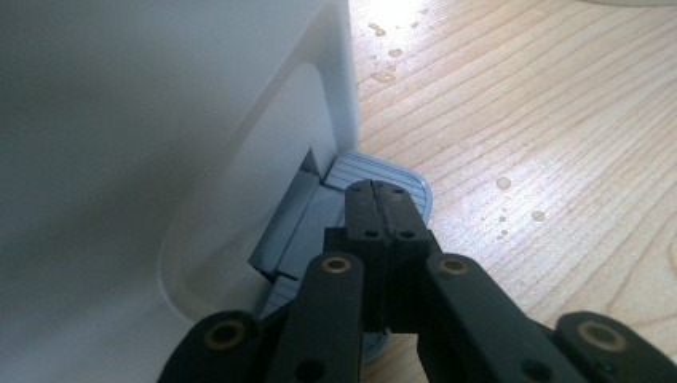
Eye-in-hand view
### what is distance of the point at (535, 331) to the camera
53 mm

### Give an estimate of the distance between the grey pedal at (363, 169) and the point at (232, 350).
69 mm

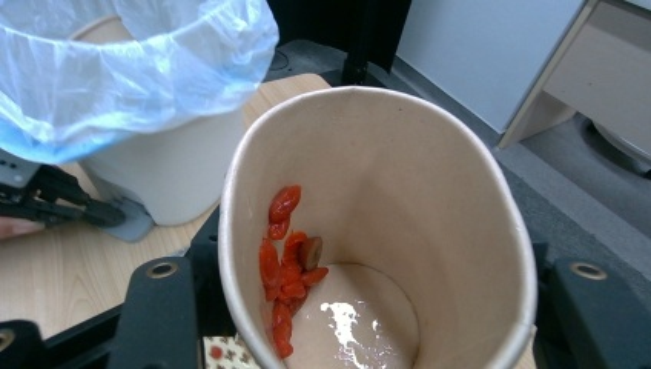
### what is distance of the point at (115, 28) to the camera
274 mm

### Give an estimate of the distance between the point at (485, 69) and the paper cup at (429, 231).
1611 mm

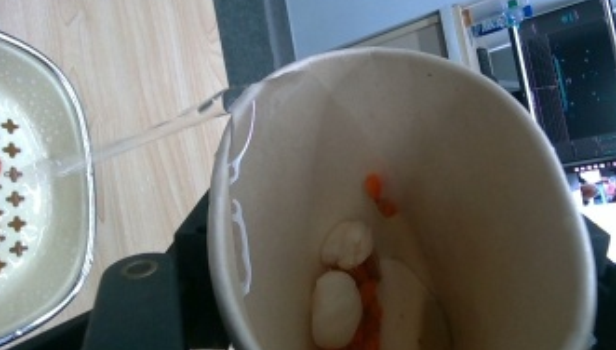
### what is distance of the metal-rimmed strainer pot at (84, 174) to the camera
220 mm

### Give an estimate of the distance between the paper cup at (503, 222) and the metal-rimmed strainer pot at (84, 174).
208 mm

